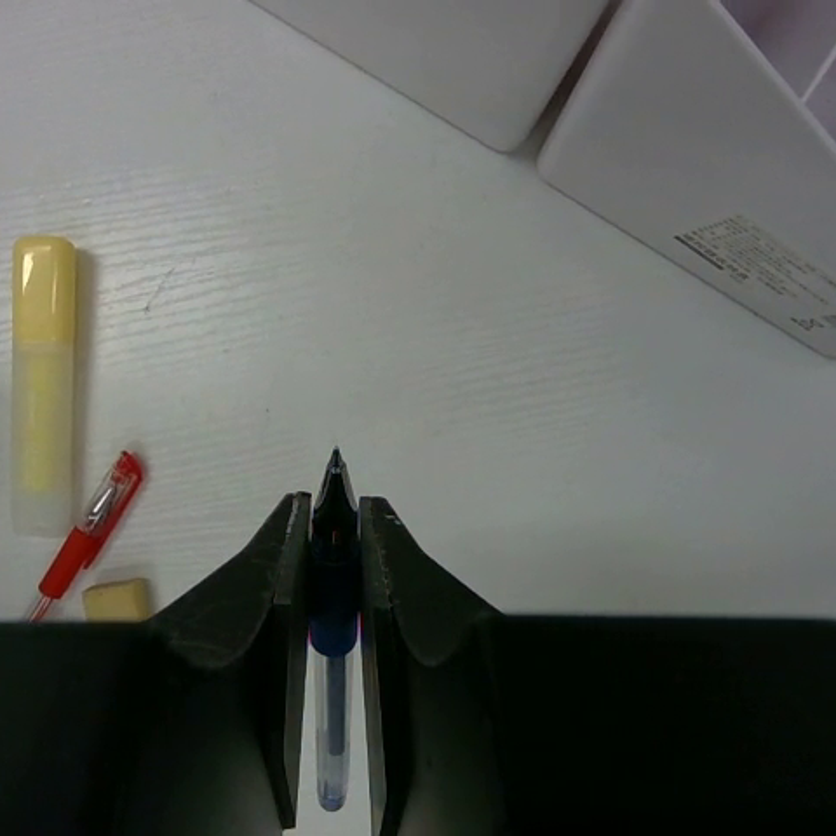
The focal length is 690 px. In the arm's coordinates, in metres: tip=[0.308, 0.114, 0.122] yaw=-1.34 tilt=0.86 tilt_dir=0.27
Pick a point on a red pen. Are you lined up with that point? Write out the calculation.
Red pen: at (93, 532)
Where the gripper would land if lowered vertically: (333, 511)
Gap right in the picture ≈ -0.103 m
Gap up in the picture ≈ -0.024 m
Picture right, in the arm's axes = (cos(yaw), sin(yaw)) = (cos(-1.34), sin(-1.34)) = (0.229, -0.973)
Picture up, in the arm's axes = (-sin(yaw), cos(yaw)) = (0.973, 0.229)
Move = gap right · picture right + gap up · picture up = -0.103 · (0.229, -0.973) + (-0.024) · (0.973, 0.229) = (-0.047, 0.095) m
Target = tip + move = (0.308, 0.114) + (-0.047, 0.095) = (0.261, 0.209) m
Distance to move = √((-0.047)² + 0.095²) = 0.106 m
Lined up (within 0.02 m)? 0.106 ≥ 0.02, so no
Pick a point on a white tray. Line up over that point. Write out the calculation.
White tray: at (723, 141)
Where the gripper would land if lowered vertically: (333, 511)
Gap right in the picture ≈ 0.102 m
Gap up in the picture ≈ 0.092 m
Picture right, in the arm's axes = (cos(yaw), sin(yaw)) = (cos(-1.34), sin(-1.34)) = (0.229, -0.973)
Picture up, in the arm's axes = (-sin(yaw), cos(yaw)) = (0.973, 0.229)
Move = gap right · picture right + gap up · picture up = 0.102 · (0.229, -0.973) + 0.092 · (0.973, 0.229) = (0.113, -0.078) m
Target = tip + move = (0.308, 0.114) + (0.113, -0.078) = (0.421, 0.036) m
Distance to move = √(0.113² + (-0.078)²) = 0.137 m
Lined up before the move (within 0.02 m)? 0.137 ≥ 0.02, so no
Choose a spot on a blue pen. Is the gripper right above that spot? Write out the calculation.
Blue pen: at (335, 699)
Where the gripper would land if lowered vertically: (333, 511)
Gap right in the picture ≈ -0.001 m
Gap up in the picture ≈ -0.046 m
Picture right, in the arm's axes = (cos(yaw), sin(yaw)) = (cos(-1.34), sin(-1.34)) = (0.229, -0.973)
Picture up, in the arm's axes = (-sin(yaw), cos(yaw)) = (0.973, 0.229)
Move = gap right · picture right + gap up · picture up = -0.001 · (0.229, -0.973) + (-0.046) · (0.973, 0.229) = (-0.045, -0.010) m
Target = tip + move = (0.308, 0.114) + (-0.045, -0.010) = (0.263, 0.104) m
Distance to move = √((-0.045)² + (-0.010)²) = 0.046 m
Lined up (within 0.02 m)? 0.046 ≥ 0.02, so no
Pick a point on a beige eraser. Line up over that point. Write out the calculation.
Beige eraser: at (117, 601)
Where the gripper would land if lowered vertically: (333, 511)
Gap right in the picture ≈ -0.092 m
Gap up in the picture ≈ -0.050 m
Picture right, in the arm's axes = (cos(yaw), sin(yaw)) = (cos(-1.34), sin(-1.34)) = (0.229, -0.973)
Picture up, in the arm's axes = (-sin(yaw), cos(yaw)) = (0.973, 0.229)
Move = gap right · picture right + gap up · picture up = -0.092 · (0.229, -0.973) + (-0.050) · (0.973, 0.229) = (-0.070, 0.078) m
Target = tip + move = (0.308, 0.114) + (-0.070, 0.078) = (0.238, 0.192) m
Distance to move = √((-0.070)² + 0.078²) = 0.105 m
Lined up before the move (within 0.02 m)? 0.105 ≥ 0.02, so no
